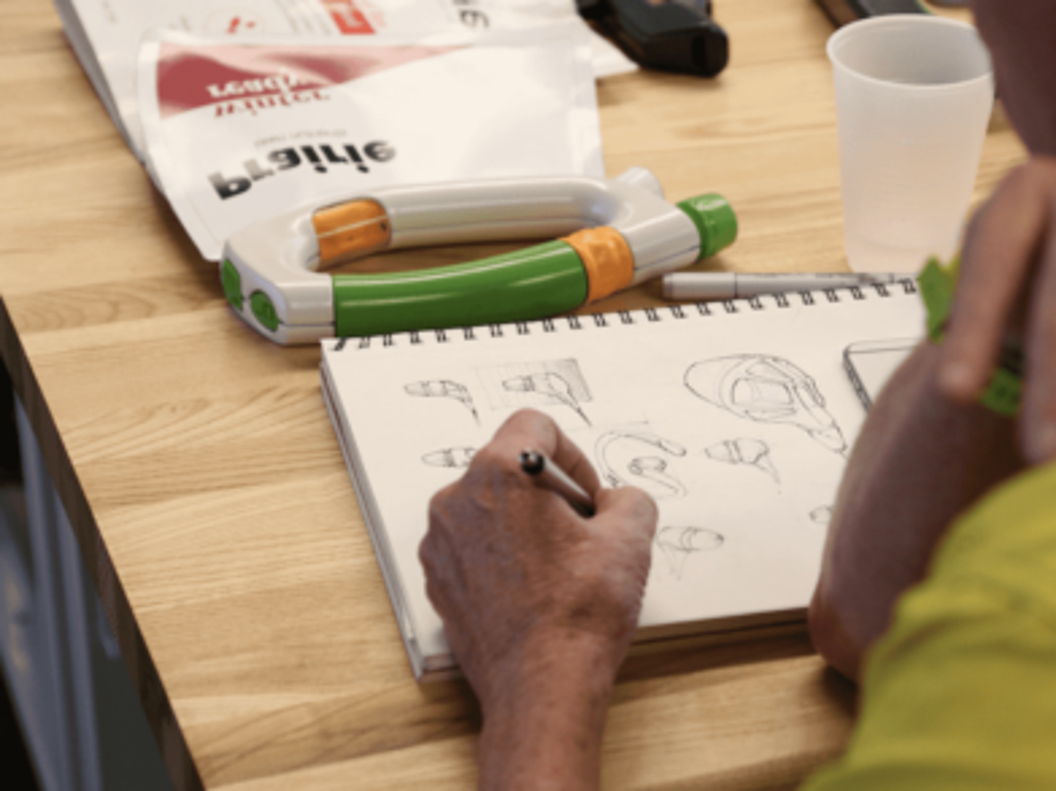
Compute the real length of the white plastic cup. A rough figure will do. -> Approx. 5 inches.
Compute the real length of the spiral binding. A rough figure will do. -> Approx. 10 inches.
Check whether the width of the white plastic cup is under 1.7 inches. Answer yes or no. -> No.
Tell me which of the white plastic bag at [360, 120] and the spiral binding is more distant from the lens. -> The white plastic bag.
